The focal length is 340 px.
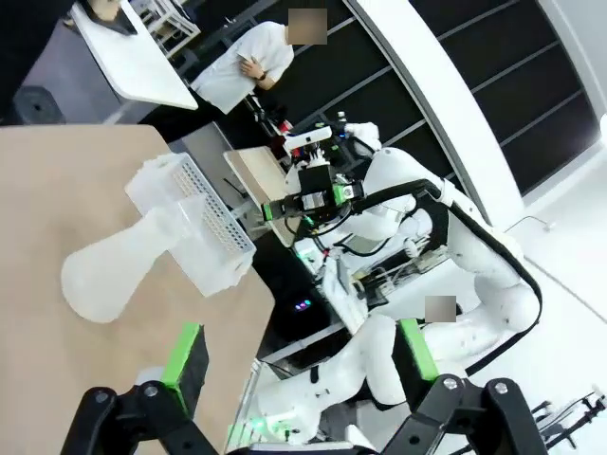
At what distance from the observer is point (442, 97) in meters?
3.79

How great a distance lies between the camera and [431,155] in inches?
165.21

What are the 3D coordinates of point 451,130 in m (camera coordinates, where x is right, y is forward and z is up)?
(1.870, 3.886, 1.288)

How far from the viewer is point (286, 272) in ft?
7.62

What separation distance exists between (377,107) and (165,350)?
427.0 centimetres

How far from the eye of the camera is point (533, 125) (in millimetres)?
3727

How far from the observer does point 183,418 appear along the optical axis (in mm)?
84

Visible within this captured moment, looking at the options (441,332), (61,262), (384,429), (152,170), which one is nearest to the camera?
(61,262)

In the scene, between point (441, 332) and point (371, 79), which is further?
point (371, 79)

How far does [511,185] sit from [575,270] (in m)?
1.72

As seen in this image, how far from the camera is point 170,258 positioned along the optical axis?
616 millimetres

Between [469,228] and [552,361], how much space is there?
92.82 inches

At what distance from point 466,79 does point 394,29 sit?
110.2 centimetres

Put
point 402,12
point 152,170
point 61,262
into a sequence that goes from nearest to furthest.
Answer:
point 61,262, point 152,170, point 402,12

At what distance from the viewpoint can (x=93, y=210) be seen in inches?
19.09

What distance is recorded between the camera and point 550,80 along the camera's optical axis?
11.482 feet

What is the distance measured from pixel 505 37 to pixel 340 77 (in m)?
2.37

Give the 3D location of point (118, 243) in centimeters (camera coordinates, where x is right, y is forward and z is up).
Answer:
(-20.9, 35.1, -1.1)

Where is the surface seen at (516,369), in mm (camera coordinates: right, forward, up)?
(1731, 2245, -1099)

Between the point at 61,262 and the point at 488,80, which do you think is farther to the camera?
the point at 488,80

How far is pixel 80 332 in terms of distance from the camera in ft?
1.14

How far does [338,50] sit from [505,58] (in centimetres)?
226.7
